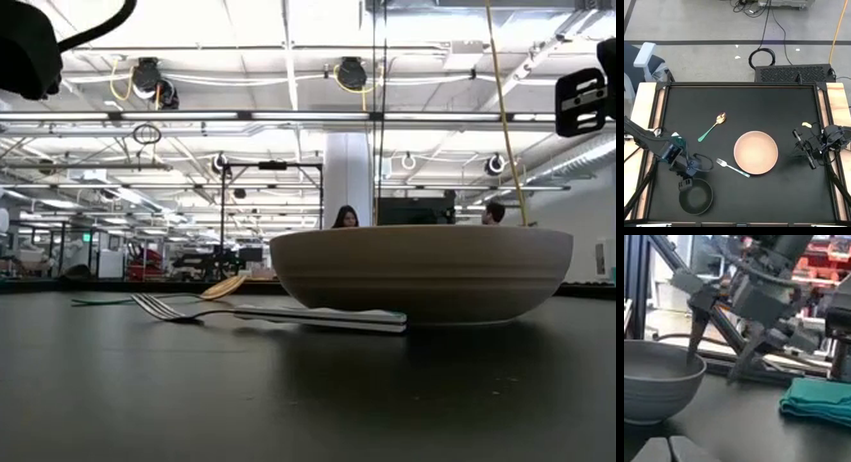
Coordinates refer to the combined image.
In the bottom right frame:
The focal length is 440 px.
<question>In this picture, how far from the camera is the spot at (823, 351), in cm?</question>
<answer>84.6 cm</answer>
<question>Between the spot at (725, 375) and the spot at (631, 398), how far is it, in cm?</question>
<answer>28.7 cm</answer>
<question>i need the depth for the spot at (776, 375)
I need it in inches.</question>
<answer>28.9 in</answer>
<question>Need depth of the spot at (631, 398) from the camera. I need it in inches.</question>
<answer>18.4 in</answer>
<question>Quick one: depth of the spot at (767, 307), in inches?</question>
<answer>19.1 in</answer>
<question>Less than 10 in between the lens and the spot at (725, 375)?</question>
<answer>No</answer>
